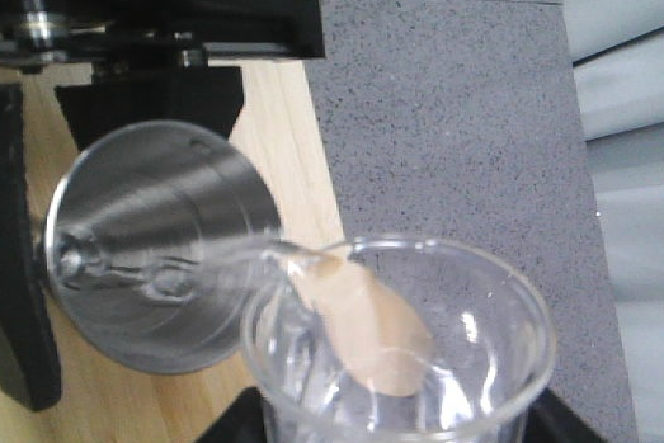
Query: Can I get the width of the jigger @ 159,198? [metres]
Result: 0.041
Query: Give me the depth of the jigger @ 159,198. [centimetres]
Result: 12.5
